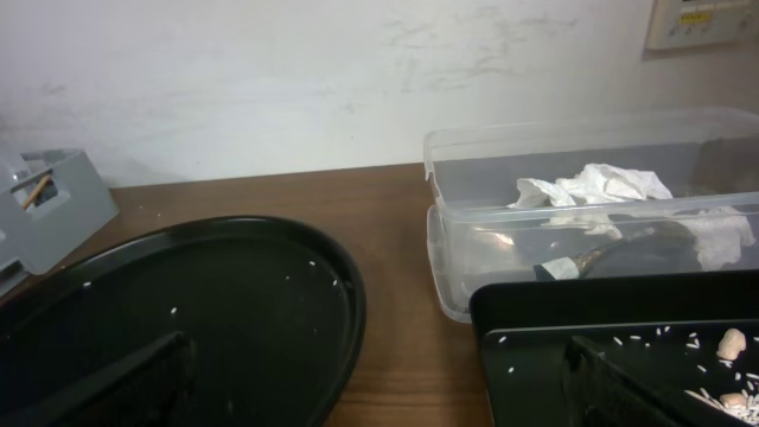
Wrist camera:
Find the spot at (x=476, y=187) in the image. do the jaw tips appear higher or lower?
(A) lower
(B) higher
(A)

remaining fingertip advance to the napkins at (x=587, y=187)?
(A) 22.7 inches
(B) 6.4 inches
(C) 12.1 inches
(C)

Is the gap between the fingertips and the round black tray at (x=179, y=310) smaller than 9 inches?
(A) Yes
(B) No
(B)

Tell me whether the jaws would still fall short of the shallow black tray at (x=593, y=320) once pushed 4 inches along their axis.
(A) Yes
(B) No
(A)

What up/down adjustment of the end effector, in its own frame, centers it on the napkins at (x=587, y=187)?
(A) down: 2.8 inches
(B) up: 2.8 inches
(A)

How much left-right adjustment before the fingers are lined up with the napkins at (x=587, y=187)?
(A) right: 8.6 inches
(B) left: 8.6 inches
(A)

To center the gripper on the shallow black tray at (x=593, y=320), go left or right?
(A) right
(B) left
(A)

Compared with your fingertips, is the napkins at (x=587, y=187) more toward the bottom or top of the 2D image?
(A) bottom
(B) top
(B)

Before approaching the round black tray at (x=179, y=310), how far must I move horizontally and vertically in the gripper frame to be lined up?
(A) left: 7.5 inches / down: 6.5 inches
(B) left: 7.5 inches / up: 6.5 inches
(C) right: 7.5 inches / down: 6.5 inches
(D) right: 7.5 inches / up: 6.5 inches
(A)

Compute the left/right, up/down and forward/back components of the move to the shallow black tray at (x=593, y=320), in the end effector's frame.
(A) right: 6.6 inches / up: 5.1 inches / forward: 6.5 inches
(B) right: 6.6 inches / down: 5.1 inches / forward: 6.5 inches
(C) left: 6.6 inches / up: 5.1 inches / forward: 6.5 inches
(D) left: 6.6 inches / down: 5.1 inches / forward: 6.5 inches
(B)

